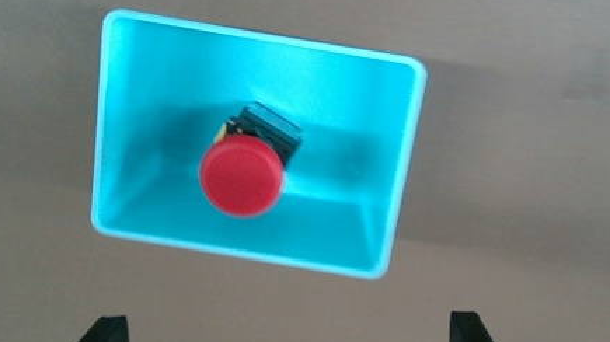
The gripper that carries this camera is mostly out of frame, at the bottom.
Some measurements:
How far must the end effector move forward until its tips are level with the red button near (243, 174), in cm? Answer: Roughly 8.2 cm ahead of the tips.
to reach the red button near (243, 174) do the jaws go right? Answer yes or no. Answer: No.
